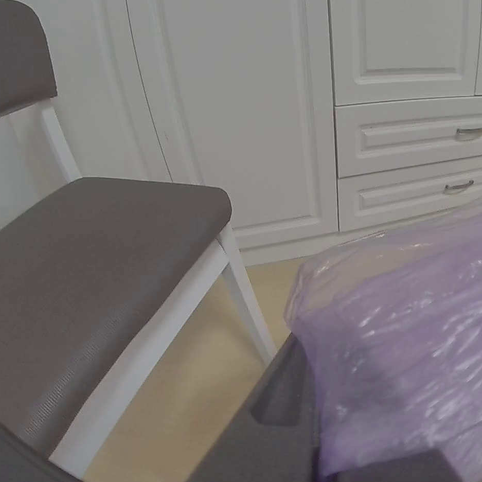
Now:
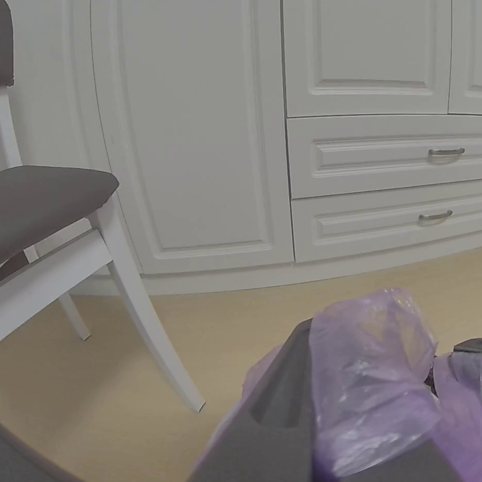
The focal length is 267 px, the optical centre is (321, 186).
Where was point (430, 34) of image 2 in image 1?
[462, 22]
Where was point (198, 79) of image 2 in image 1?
[250, 74]
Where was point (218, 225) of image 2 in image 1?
[272, 205]
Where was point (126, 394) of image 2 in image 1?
[208, 366]
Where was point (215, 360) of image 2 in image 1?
[282, 324]
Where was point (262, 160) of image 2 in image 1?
[312, 146]
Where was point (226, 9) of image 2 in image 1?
[273, 4]
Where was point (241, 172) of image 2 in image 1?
[294, 157]
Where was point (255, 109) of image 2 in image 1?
[306, 100]
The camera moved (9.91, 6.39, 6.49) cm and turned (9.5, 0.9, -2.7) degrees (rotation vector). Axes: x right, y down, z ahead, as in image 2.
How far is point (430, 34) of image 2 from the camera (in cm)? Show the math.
Same point in image 1: (462, 22)
Lens distortion: too large to triangulate
Estimated depth ≈ 53.7 cm
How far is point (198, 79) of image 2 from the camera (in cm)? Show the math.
Same point in image 1: (250, 74)
Lens distortion: too large to triangulate
Estimated depth ≈ 47.8 cm
